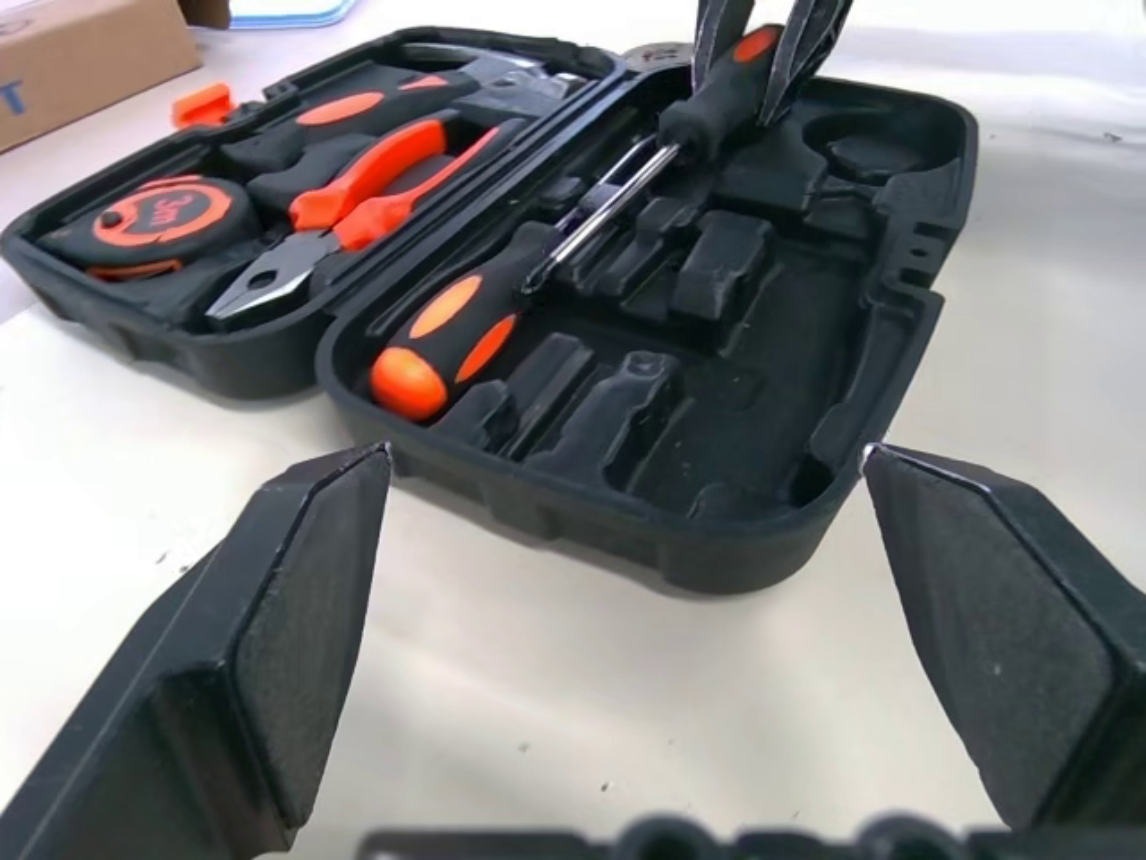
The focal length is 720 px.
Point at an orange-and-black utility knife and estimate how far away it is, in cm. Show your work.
Position in the image: (176, 219)
Opposite edges: (73, 264), (245, 190)
Apparent size = sqrt((245 - 73)^2 + (264 - 190)^2) = 187 px
True size: about 6.0 cm
Depth = focal length * true size / apparent size = 720 * 6.0 / 187 = 23.1 cm
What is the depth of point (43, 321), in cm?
25.0
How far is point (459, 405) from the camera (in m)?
0.176
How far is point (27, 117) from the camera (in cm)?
36.9
